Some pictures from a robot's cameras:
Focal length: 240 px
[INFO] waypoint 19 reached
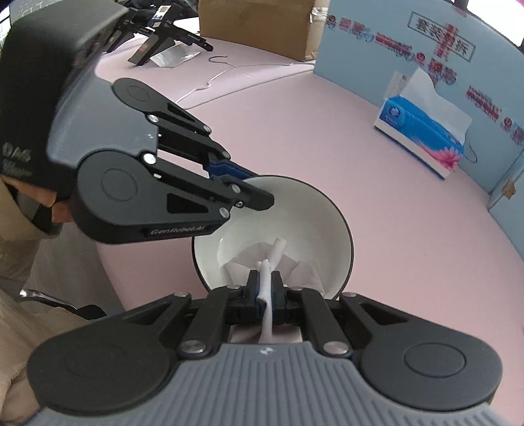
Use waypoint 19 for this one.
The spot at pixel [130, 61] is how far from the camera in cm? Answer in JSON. {"answer_cm": 45.6}
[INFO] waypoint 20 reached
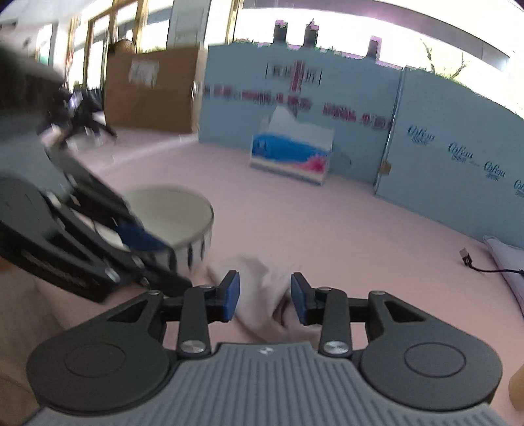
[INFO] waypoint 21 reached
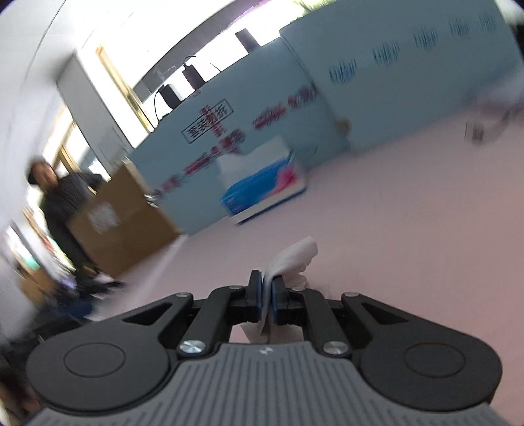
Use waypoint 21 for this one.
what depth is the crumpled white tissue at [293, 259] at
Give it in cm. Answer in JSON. {"answer_cm": 12.5}
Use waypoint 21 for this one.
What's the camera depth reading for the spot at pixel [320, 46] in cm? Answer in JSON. {"answer_cm": 33.9}
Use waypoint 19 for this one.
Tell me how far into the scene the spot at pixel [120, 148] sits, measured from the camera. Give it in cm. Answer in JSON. {"answer_cm": 10.4}
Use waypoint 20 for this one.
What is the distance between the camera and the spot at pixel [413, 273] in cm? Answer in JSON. {"answer_cm": 26.3}
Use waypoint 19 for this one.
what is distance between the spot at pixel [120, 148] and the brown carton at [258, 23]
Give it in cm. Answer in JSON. {"answer_cm": 64.9}
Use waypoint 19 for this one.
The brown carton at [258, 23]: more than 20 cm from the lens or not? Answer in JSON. {"answer": true}
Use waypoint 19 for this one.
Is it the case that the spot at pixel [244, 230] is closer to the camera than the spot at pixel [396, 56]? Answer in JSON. {"answer": true}
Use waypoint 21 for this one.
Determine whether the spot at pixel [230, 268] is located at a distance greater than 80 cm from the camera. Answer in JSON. {"answer": false}
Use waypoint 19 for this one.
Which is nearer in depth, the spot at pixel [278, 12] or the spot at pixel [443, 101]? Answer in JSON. {"answer": "spot at pixel [443, 101]"}
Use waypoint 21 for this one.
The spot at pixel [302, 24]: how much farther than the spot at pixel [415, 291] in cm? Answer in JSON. {"answer_cm": 16.9}
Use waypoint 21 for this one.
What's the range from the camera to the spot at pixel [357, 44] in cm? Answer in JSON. {"answer_cm": 31.8}
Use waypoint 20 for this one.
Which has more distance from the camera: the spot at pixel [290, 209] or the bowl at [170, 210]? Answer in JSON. {"answer": "spot at pixel [290, 209]"}
